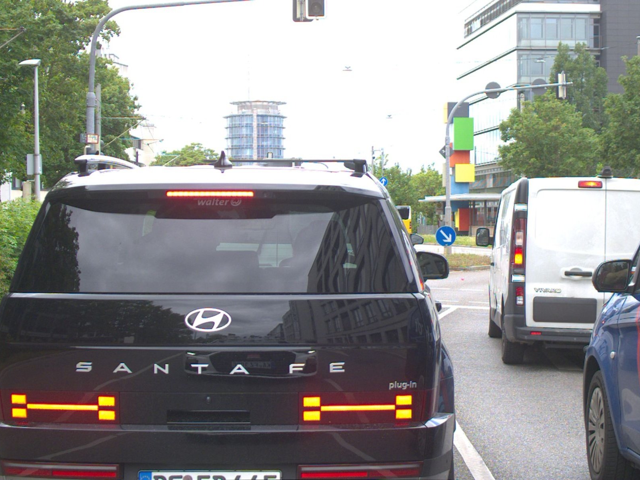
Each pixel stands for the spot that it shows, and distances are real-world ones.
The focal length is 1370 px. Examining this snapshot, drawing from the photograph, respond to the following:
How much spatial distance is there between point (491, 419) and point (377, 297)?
5704 millimetres

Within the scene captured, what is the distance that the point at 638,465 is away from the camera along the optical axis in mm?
7053

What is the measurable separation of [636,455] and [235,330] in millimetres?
3036

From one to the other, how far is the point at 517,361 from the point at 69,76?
167 ft

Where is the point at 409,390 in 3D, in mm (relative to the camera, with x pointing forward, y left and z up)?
(4914, -321, -534)

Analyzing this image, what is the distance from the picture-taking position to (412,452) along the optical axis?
16.1 feet

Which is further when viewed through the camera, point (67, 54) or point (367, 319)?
point (67, 54)

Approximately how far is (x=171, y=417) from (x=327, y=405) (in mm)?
559

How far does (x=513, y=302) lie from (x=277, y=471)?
988 cm

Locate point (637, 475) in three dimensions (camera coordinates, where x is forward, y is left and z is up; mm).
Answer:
(7154, -1660, -1218)

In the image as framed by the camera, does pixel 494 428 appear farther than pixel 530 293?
No

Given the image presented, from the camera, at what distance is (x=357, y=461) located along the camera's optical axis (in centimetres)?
491

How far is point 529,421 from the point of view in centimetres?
1041

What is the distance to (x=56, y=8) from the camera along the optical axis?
164ft

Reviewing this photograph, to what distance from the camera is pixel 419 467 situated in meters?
4.88

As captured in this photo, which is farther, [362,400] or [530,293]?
[530,293]

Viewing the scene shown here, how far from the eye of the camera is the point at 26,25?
46508mm

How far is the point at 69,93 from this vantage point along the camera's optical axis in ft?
206

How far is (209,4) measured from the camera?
2853 cm

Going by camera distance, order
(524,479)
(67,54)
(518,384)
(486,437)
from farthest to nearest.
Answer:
(67,54) → (518,384) → (486,437) → (524,479)

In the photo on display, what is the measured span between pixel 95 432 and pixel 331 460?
33.7 inches

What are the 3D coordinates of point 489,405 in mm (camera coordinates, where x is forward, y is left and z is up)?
(11068, -1369, -1326)

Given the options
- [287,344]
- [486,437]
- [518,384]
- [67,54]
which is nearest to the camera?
[287,344]
